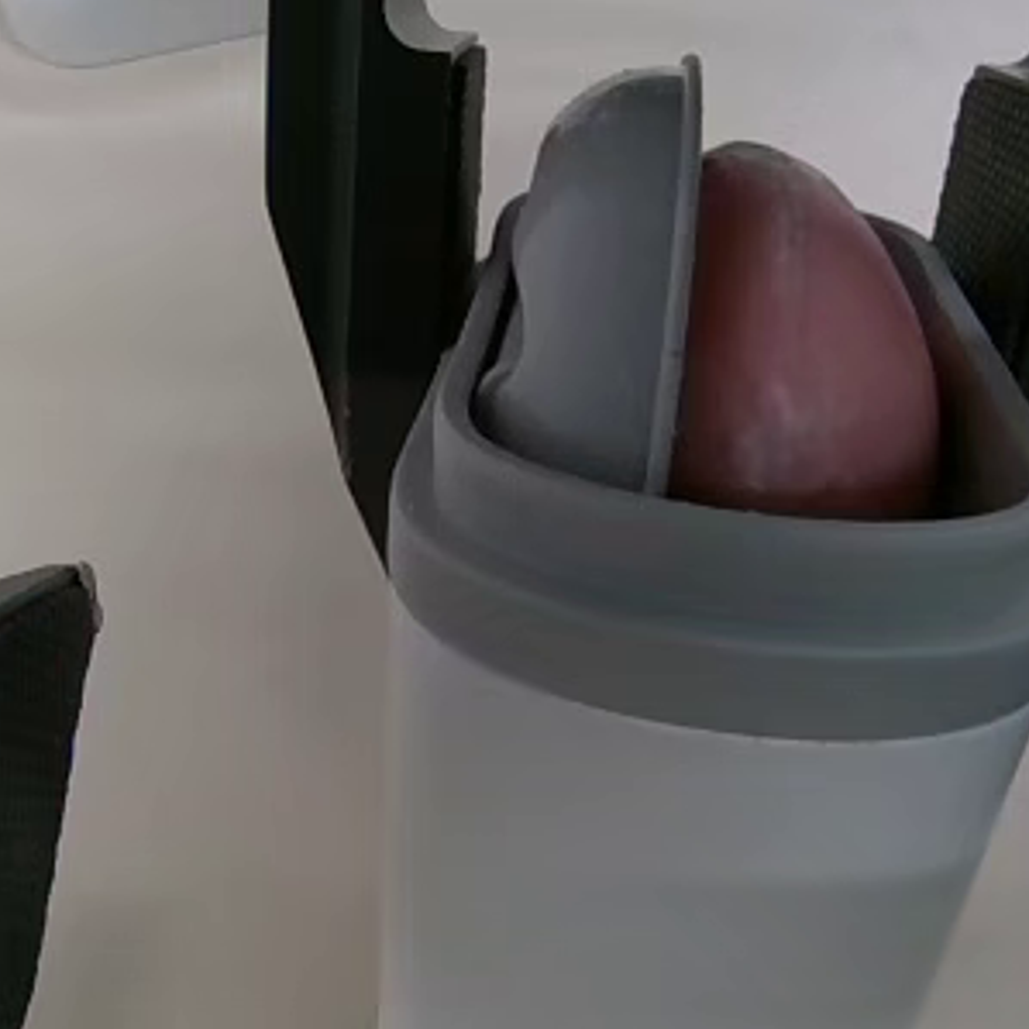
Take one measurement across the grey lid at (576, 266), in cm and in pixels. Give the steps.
Actual size ≈ 1.1 cm
Endpoints: (510, 258), (691, 281)
Apparent size = √((691 − 510)² + (281 − 258)²) = 182 px
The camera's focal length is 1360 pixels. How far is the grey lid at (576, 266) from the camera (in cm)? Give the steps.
Distance from the camera = focal length × actual size / apparent size = 1360 × 1.1 / 182 = 8.2 cm
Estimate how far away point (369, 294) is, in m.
0.106
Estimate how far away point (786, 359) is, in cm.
8.0
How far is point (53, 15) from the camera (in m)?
0.236
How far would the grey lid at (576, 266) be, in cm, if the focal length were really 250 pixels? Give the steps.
Distance from the camera = focal length × actual size / apparent size = 250 × 1.1 / 182 = 1.5 cm
